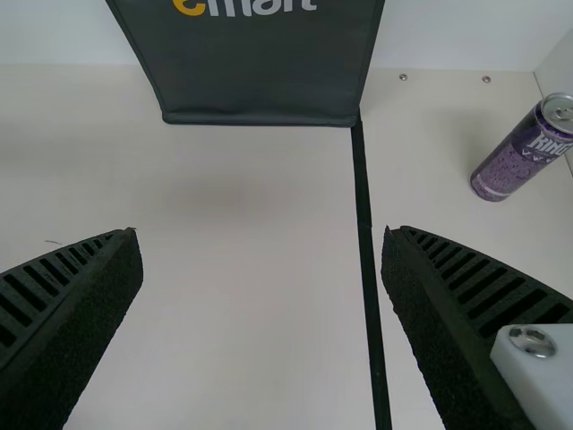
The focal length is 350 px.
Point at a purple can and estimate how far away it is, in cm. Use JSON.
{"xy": [542, 138], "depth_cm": 37.0}
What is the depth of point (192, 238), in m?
0.461
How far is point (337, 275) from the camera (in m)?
0.444
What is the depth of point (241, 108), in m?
0.522
